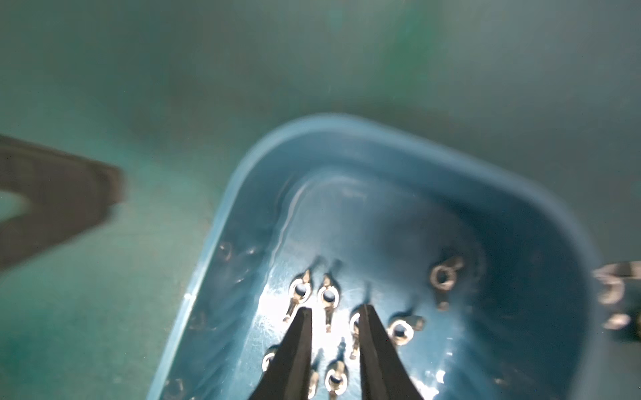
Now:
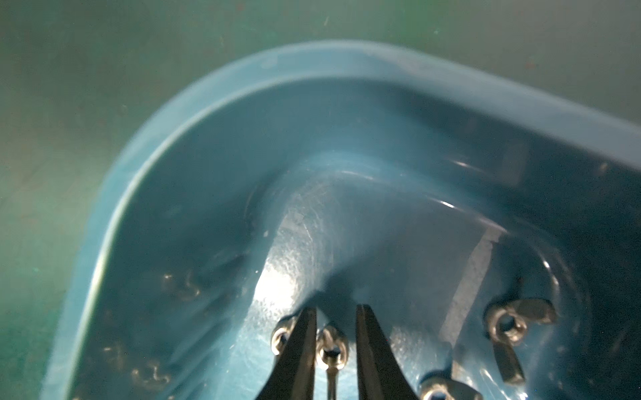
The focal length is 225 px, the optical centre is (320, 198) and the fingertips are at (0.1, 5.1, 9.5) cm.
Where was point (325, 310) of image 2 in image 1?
[323, 266]
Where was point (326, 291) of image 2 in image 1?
[325, 256]
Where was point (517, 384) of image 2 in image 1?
[445, 309]
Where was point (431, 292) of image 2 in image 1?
[395, 256]
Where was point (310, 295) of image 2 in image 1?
[314, 258]
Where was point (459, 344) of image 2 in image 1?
[413, 293]
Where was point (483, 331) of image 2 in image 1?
[427, 282]
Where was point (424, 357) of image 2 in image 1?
[391, 304]
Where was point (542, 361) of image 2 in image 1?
[464, 299]
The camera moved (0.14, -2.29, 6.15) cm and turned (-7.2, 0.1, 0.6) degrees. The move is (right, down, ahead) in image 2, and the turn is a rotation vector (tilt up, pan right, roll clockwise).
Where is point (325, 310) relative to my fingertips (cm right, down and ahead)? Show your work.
Match in image 1: (323, 266)
Lens distortion: small
With the camera's turn undone = (323, 266) rotated by (7.2, -0.1, -0.6) degrees = (323, 236)
Parallax in y = 236 - 310 = -74 px
Pixels from centre = 236 - 198 = 38 px
Depth = (focal length * move down - pixels from centre * move ahead) / parallax = (225 * (-2.29) - 38 * 6.15) / (-74) = (-515.25 - 233.7) / (-74) = -748.95 / (-74) = 10.1 cm
Right of the camera ≈ 0.2 cm
Down from the camera ≈ 4.7 cm
From the fingertips = (right, down, depth) - fingertips = (0.2, 4.7, 10.1) - (0.1, 5.1, 9.5) = (0.1, -0.4, 0.6) cm
Would closing now pinch that exact spot? maybe
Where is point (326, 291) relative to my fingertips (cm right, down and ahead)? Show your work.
Match in image 1: (325, 256)
Lens distortion: small
With the camera's turn undone = (325, 256) rotated by (7.2, -0.1, -0.6) degrees = (325, 227)
Parallax in y = 227 - 291 = -64 px
Pixels from centre = 227 - 198 = 29 px
Depth = (focal length * move down - pixels from centre * move ahead) / parallax = (225 * (-2.29) - 29 * 6.15) / (-64) = (-515.25 - 178.35) / (-64) = -693.6 / (-64) = 10.8 cm
Right of the camera ≈ 0.3 cm
Down from the camera ≈ 4.2 cm
From the fingertips = (right, down, depth) - fingertips = (0.3, 4.2, 10.8) - (0.1, 5.1, 9.5) = (0.2, -0.9, 1.3) cm
Would closing now pinch that exact spot? no
